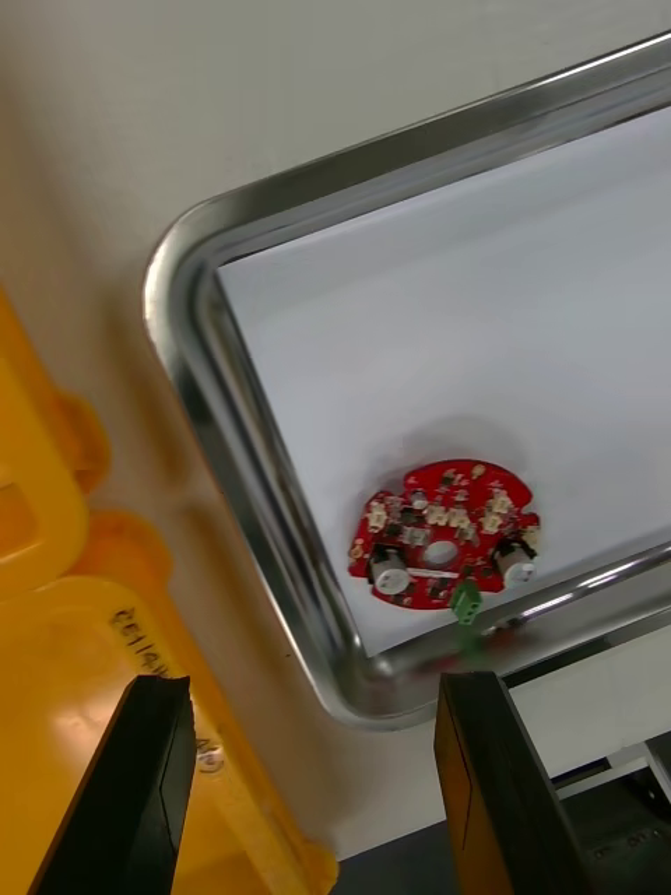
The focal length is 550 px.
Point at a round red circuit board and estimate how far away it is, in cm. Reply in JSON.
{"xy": [445, 532], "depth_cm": 26.1}
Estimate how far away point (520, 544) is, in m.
0.268
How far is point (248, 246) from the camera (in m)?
0.215
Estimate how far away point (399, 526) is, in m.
0.256
